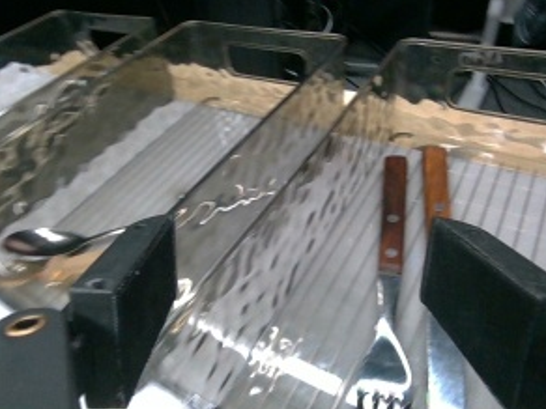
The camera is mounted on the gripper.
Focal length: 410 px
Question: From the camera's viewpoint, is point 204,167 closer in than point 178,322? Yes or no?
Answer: no

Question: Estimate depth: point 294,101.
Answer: Depth: 10.0 inches.

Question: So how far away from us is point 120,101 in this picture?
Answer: Depth: 12.7 inches.

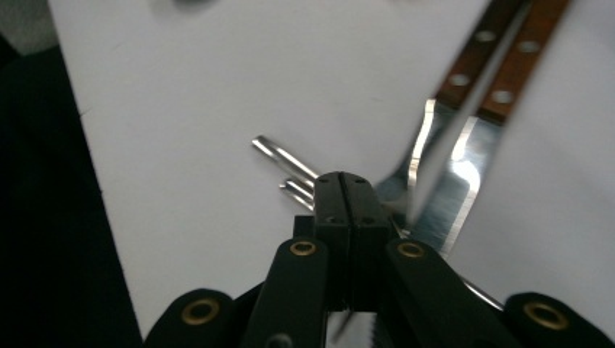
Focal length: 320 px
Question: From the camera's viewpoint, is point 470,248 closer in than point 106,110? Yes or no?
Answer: yes

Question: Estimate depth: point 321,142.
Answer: Depth: 5.7 inches.

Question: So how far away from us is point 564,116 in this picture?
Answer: Depth: 5.2 inches.

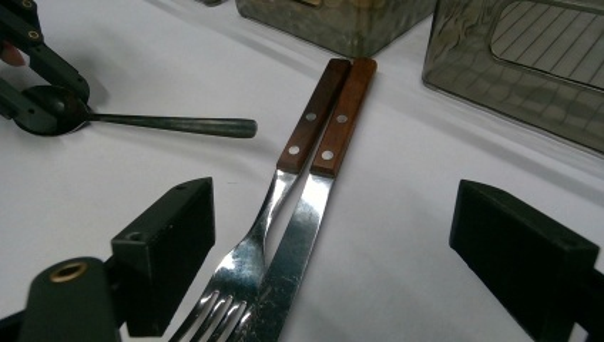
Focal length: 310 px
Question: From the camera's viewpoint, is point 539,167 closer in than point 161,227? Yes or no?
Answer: no

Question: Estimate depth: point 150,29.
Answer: Depth: 11.6 inches.

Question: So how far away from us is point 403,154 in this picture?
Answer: Depth: 6.5 inches.

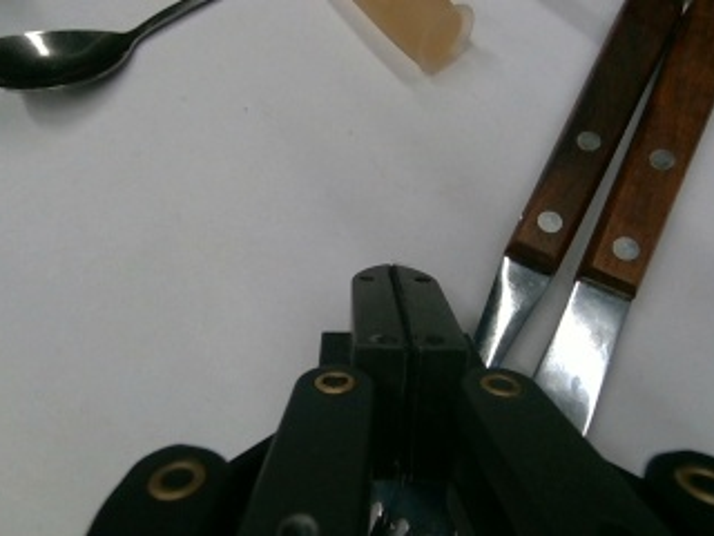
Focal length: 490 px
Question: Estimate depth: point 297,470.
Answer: Depth: 2.1 inches.

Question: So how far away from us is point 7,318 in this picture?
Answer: Depth: 5.2 inches.

